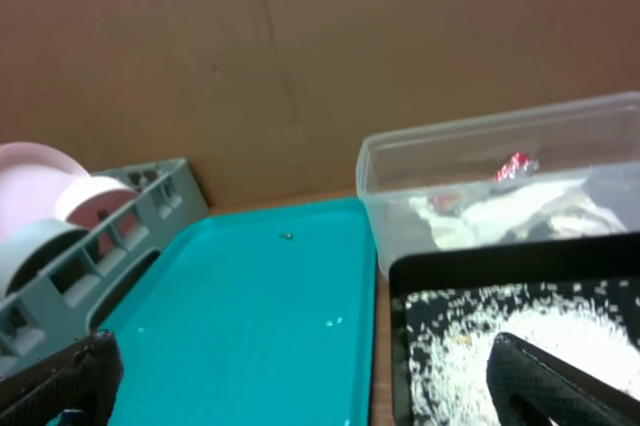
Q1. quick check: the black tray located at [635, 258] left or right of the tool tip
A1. Hmm, right.

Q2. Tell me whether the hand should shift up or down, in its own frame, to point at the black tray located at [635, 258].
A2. Shift down.

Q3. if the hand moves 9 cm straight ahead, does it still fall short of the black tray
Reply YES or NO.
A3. YES.

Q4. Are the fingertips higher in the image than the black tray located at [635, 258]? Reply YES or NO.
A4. NO.

